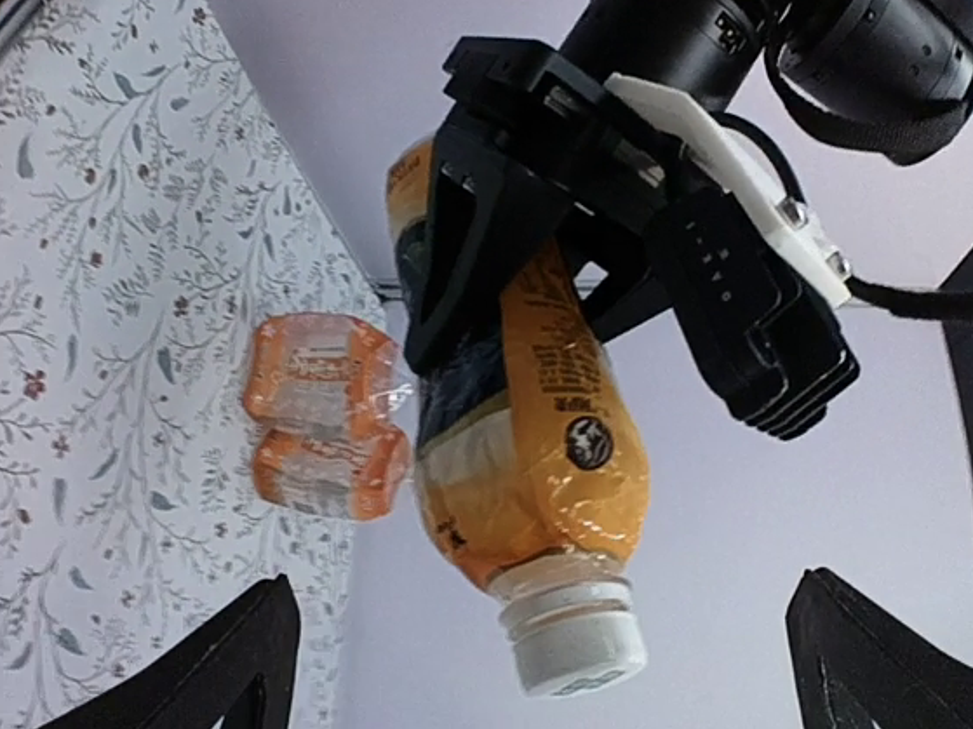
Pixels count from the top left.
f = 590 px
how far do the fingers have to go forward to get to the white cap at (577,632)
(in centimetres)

1.6 cm ahead.

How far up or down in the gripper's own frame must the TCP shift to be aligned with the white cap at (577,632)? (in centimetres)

It's 2.9 cm down in the gripper's frame.

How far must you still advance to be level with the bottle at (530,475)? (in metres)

0.041 m ahead.

